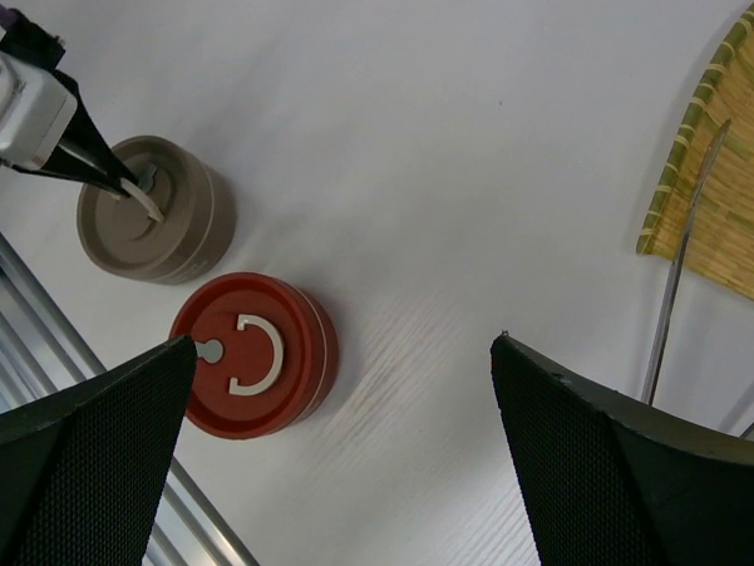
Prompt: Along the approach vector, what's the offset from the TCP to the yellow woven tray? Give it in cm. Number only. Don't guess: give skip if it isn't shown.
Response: 13.6

